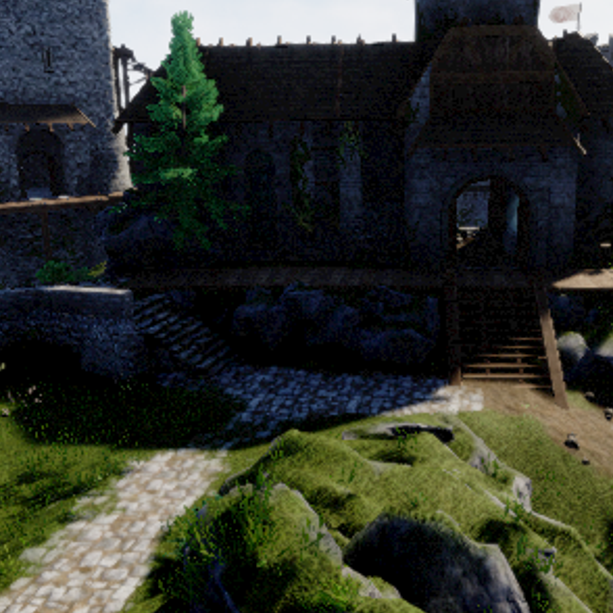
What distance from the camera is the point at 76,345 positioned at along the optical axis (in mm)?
21576

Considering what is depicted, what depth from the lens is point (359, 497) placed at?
12730 millimetres

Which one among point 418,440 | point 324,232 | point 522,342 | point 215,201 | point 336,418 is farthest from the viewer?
point 324,232

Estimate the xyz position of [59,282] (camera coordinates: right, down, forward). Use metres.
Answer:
(-10.02, -1.14, 28.47)

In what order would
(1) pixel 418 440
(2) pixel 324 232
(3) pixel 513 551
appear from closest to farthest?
(3) pixel 513 551, (1) pixel 418 440, (2) pixel 324 232

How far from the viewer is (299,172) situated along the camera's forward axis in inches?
1110

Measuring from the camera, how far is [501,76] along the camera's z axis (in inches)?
913

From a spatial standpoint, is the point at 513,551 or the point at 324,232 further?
the point at 324,232

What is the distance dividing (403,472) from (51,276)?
19635 mm

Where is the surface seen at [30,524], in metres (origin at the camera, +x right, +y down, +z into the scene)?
(-5.24, 4.12, 13.74)

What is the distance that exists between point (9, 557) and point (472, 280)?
55.7ft

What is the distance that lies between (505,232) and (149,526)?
26.2 meters

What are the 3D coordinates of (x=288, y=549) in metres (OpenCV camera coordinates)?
(-0.19, 3.25, 9.39)

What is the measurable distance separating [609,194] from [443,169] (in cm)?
773

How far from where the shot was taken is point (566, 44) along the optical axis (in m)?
26.4

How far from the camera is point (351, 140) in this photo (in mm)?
27385

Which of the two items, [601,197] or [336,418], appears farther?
[601,197]

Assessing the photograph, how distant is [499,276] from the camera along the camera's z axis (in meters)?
24.3

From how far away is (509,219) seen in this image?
3518cm

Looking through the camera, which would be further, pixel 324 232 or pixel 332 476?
pixel 324 232

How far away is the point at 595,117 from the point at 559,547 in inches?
762

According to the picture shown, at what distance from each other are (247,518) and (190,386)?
1101cm

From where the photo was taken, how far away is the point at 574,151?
23.4m
